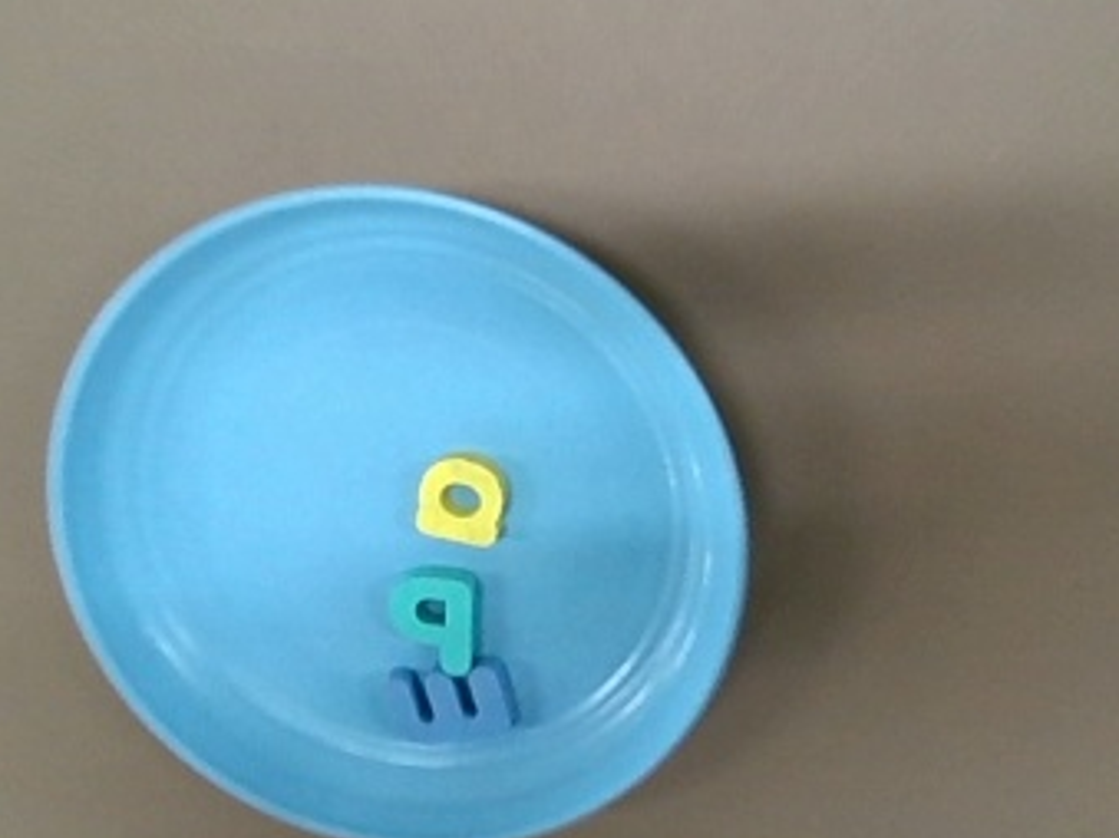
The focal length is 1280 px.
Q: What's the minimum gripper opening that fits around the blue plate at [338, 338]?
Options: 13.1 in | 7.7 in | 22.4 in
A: 7.7 in
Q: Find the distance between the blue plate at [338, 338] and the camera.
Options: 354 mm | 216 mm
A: 354 mm
